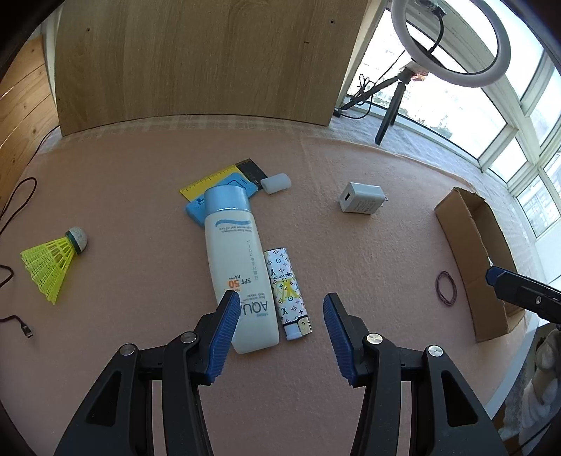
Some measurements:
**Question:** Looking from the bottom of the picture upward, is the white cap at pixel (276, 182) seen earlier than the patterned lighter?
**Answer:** no

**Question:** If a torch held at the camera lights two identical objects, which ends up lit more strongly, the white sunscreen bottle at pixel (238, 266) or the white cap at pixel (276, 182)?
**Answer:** the white sunscreen bottle

